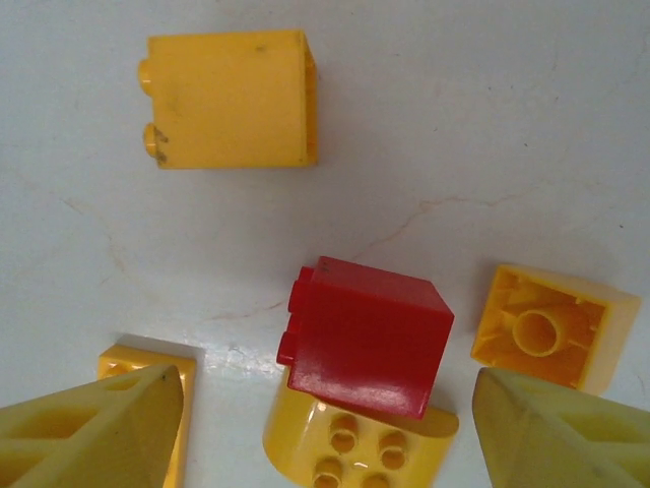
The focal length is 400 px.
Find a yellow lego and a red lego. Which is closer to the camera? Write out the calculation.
Yellow lego: pixel (321, 444), depth: about 12.5 cm
Red lego: pixel (364, 340), depth: about 10.4 cm
Comparison: 10.4 < 12.5
Closer: red lego
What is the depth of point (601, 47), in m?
0.116
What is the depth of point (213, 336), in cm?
14.2
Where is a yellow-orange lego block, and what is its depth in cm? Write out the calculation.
Location: (234, 96)
Opposite edges: (226, 34), (229, 167)
Span in pixels = sqrt((229 - 226)^2 + (167 - 34)^2) = 133 px
True span: about 3.1 cm
Distance from the camera = focal length * true span / span in pixels = 400 * 3.1 / 133 = 9.3 cm
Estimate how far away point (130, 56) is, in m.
0.126
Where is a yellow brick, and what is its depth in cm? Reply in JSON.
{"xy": [120, 360], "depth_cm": 13.7}
